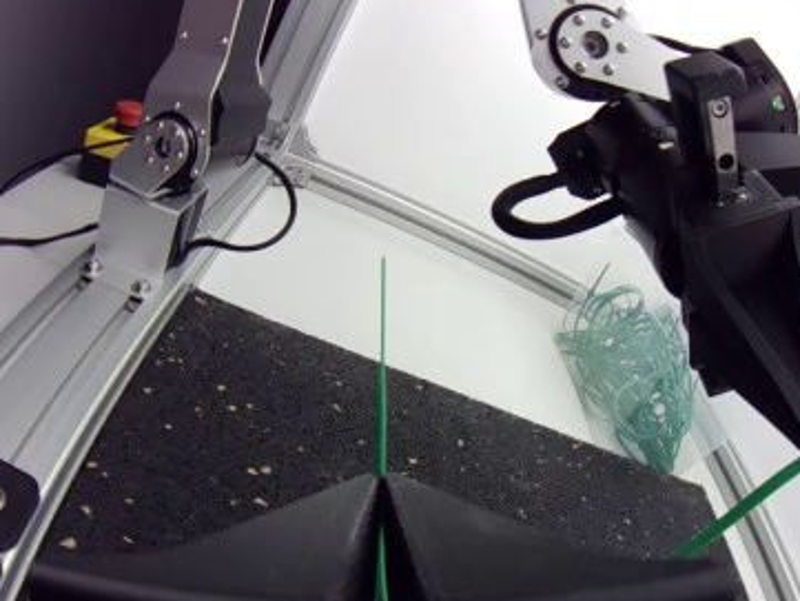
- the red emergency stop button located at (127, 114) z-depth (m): 0.43
